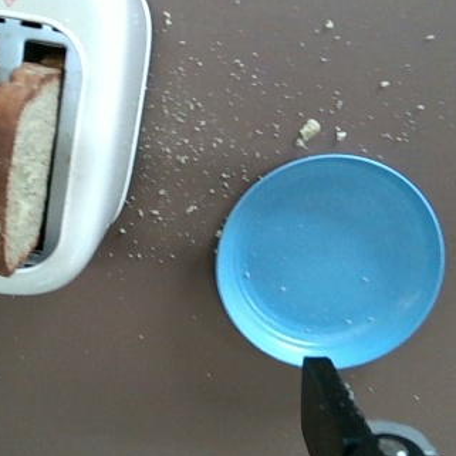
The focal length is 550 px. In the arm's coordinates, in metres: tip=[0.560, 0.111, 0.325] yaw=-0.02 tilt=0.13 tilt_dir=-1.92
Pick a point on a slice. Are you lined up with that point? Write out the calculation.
Slice: at (12, 161)
Spot straight below the gripper: (179, 154)
Offset right in the picture ≈ -0.069 m
Offset up in the picture ≈ 0.043 m
Picture right, in the arm's axes = (cos(yaw), sin(yaw)) = (cos(-0.02), sin(-0.02)) = (1.000, -0.020)
Picture up, in the arm's axes = (-sin(yaw), cos(yaw)) = (0.020, 1.000)
Move = offset right × picture right + offset up × picture up = -0.069 × (1.000, -0.020) + 0.043 × (0.020, 1.000) = (-0.068, 0.044) m
Target = tip + move = (0.560, 0.111) + (-0.068, 0.044) = (0.492, 0.155) m
Length of the move = √((-0.068)² + 0.044²) = 0.081 m
Lined up (within 0.02 m)? 0.081 ≥ 0.02, so no
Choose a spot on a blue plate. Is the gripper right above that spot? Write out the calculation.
Blue plate: at (331, 254)
Spot straight below the gripper: (179, 154)
Offset right in the picture ≈ 0.135 m
Offset up in the picture ≈ -0.093 m
Picture right, in the arm's axes = (cos(yaw), sin(yaw)) = (cos(-0.02), sin(-0.02)) = (1.000, -0.020)
Picture up, in the arm's axes = (-sin(yaw), cos(yaw)) = (0.020, 1.000)
Move = offset right × picture right + offset up × picture up = 0.135 × (1.000, -0.020) + (-0.093) × (0.020, 1.000) = (0.133, -0.096) m
Target = tip + move = (0.560, 0.111) + (0.133, -0.096) = (0.693, 0.015) m
Length of the move = √(0.133² + (-0.096)²) = 0.164 m
Lined up (within 0.02 m)? 0.164 ≥ 0.02, so no
